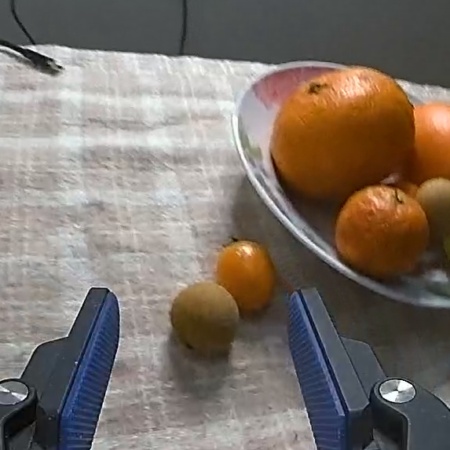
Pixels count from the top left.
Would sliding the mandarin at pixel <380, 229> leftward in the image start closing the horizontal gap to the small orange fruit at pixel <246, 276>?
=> yes
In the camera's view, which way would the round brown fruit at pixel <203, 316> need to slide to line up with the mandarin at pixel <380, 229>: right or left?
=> right
